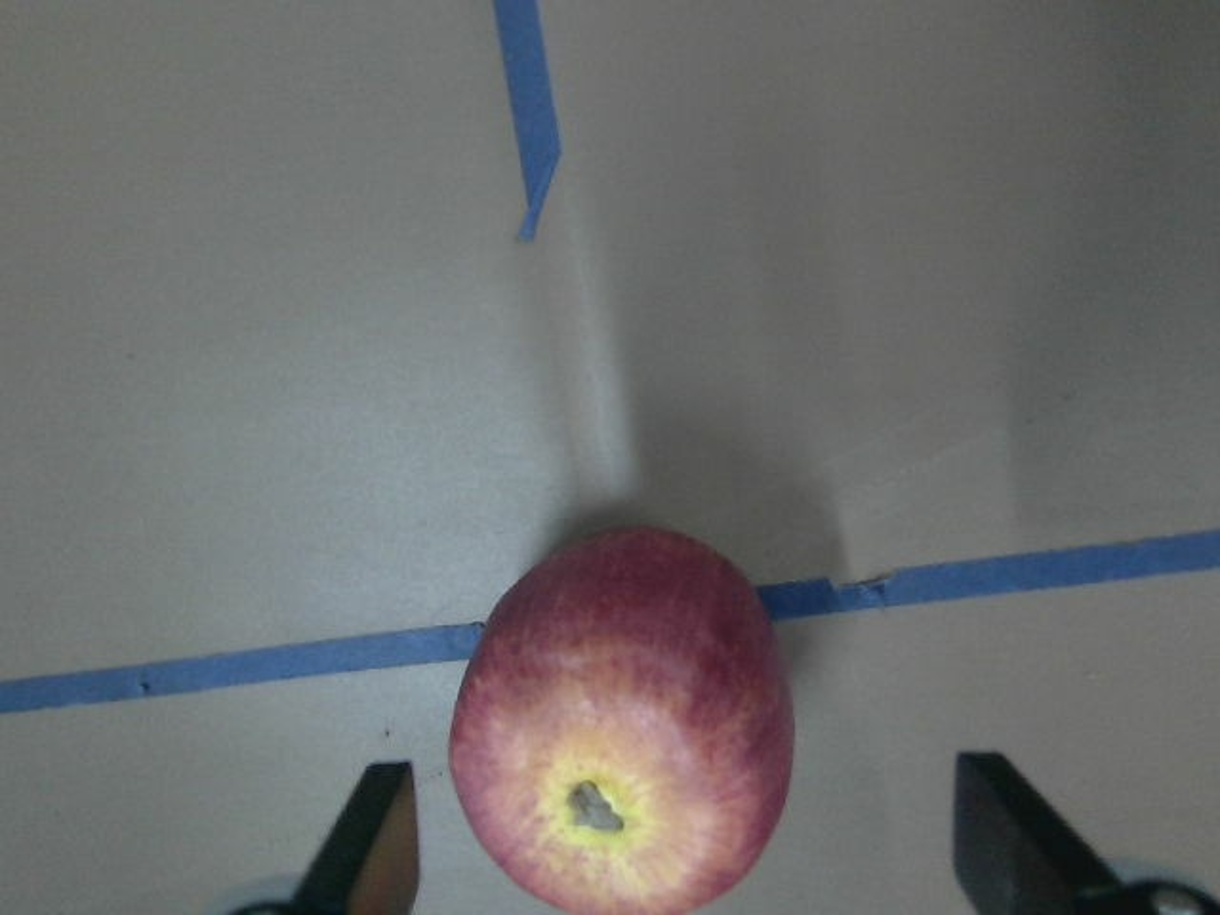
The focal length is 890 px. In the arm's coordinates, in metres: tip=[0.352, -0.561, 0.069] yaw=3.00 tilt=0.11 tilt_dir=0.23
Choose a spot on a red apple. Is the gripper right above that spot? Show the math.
Red apple: pixel (620, 742)
Spot straight below the gripper: (680, 760)
Error right in the picture ≈ -0.010 m
Error up in the picture ≈ 0.003 m
Picture right, in the arm's axes = (cos(yaw), sin(yaw)) = (cos(3.00), sin(3.00)) = (-0.990, 0.141)
Picture up, in the arm's axes = (-sin(yaw), cos(yaw)) = (-0.141, -0.990)
Move = error right × picture right + error up × picture up = -0.010 × (-0.990, 0.141) + 0.003 × (-0.141, -0.990) = (0.009, -0.004) m
New position = tip + move = (0.352, -0.561) + (0.009, -0.004) = (0.361, -0.565) m
Length of the move = √(0.009² + (-0.004)²) = 0.010 m
Lined up (within 0.02 m)? 0.010 < 0.02, so yes
